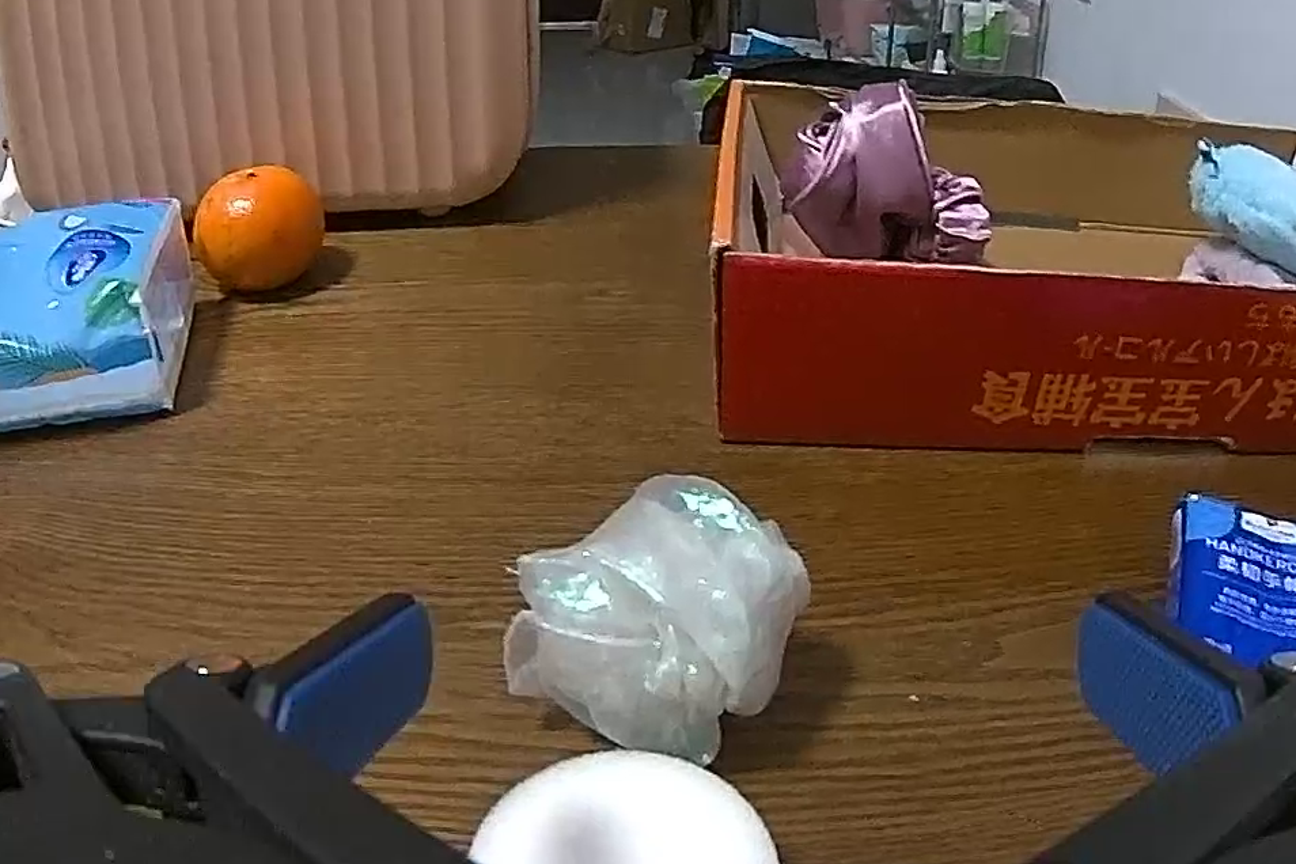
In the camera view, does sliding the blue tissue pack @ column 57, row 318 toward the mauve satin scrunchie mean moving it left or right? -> Right.
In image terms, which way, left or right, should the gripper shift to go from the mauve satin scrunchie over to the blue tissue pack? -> Left.
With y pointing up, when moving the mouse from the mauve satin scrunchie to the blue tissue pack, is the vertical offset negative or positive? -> Negative.
